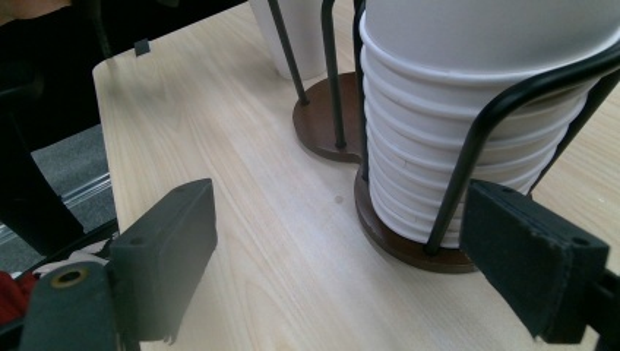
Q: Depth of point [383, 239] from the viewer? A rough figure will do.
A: 19 centimetres
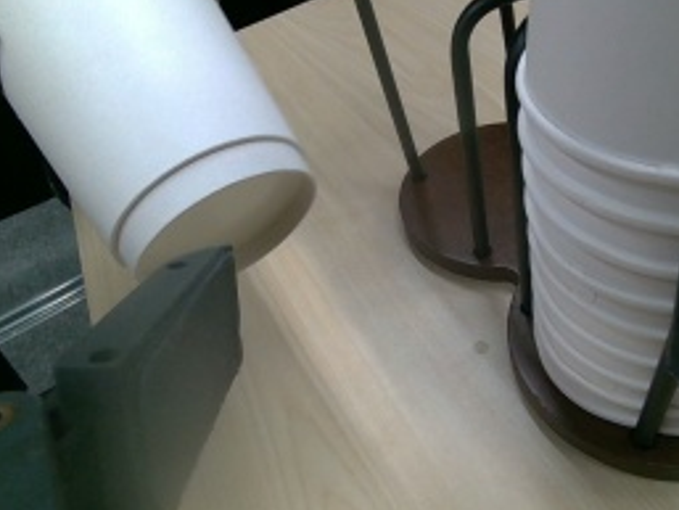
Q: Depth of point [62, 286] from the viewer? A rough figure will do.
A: 139 centimetres
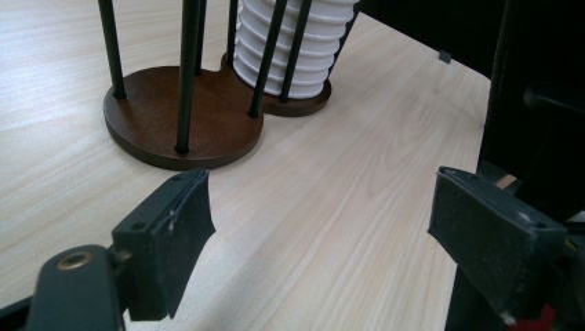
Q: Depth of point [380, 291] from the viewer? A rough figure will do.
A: 17 centimetres
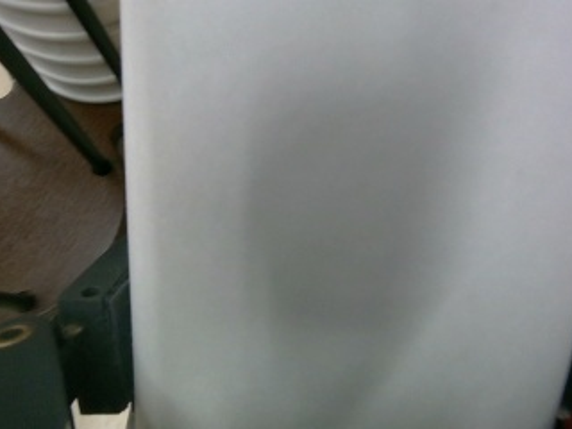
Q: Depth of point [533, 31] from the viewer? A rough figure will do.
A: 4 centimetres
